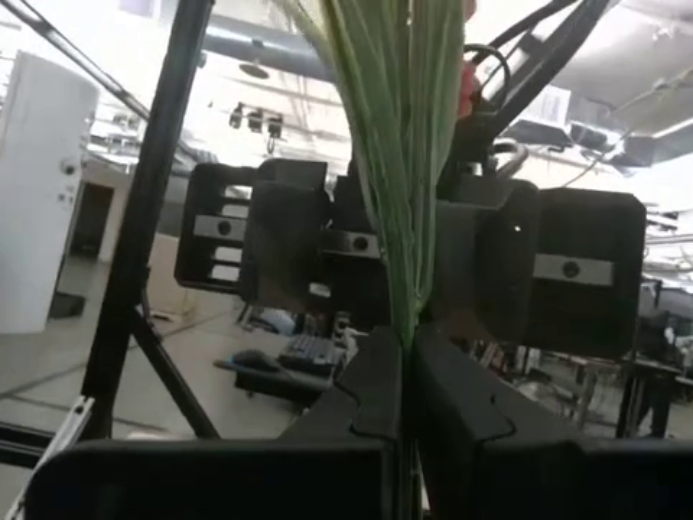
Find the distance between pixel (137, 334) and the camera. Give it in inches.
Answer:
Maybe 24.8 in.
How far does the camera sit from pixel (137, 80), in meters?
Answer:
About 4.202 m.
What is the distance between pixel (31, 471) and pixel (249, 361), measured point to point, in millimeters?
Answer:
It comes to 576 mm.
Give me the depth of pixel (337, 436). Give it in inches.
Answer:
Its depth is about 2.3 in.
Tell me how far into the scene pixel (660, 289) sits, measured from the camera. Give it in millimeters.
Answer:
That's 4865 mm.
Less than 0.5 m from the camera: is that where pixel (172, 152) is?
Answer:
no
